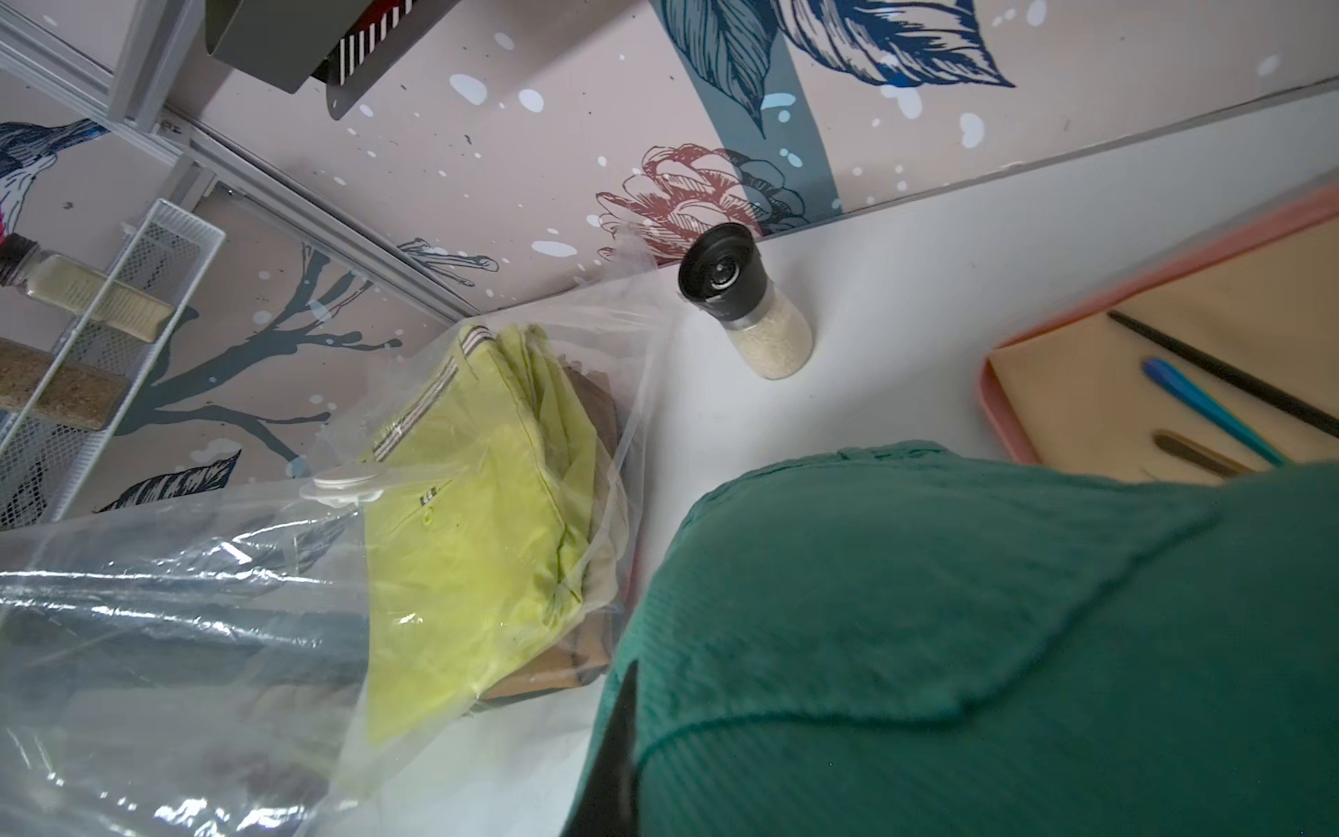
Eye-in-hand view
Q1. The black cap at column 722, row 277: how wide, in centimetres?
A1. 6.2 cm

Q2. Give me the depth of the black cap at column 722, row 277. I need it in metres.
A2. 0.342 m

